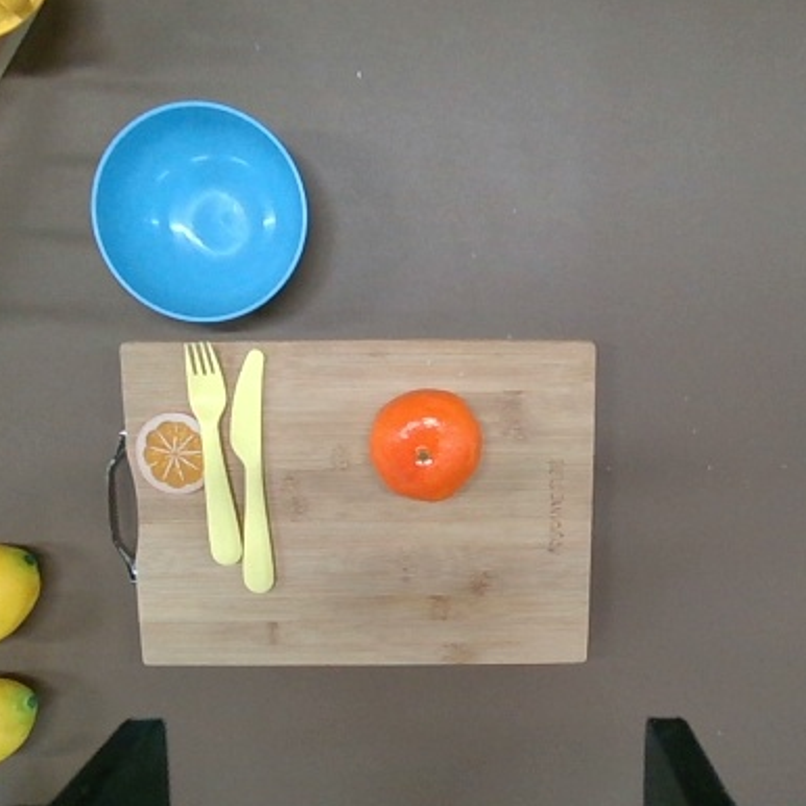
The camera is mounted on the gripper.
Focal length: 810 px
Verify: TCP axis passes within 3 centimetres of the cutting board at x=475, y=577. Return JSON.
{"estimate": false}
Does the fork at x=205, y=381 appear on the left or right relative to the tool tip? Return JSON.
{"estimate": "left"}
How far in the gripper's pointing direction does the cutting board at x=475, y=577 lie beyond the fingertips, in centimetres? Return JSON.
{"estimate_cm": 41.5}
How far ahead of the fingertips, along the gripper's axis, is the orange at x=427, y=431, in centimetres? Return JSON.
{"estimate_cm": 35.0}
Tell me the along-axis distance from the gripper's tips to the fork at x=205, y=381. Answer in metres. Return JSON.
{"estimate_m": 0.396}
